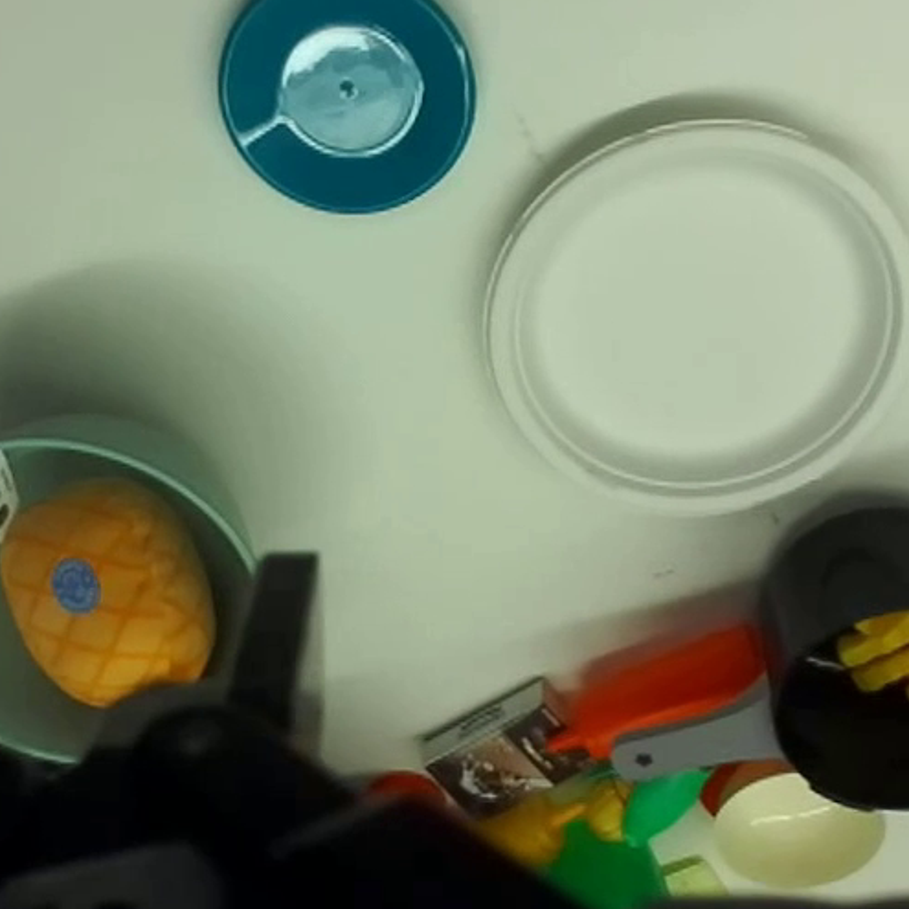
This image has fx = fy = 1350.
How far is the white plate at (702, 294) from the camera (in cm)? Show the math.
Physical size ≈ 17.0 cm
Opposite edges: (585, 479), (821, 148)
Size in the image = sqrt((821 - 585)^2 + (479 - 148)^2) = 407 px
Depth = focal length * physical size / size in the image = 1350 * 17.0 / 407 = 56.4 cm
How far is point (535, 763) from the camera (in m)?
0.664
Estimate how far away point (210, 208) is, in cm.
55.4
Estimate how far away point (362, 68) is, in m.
0.512
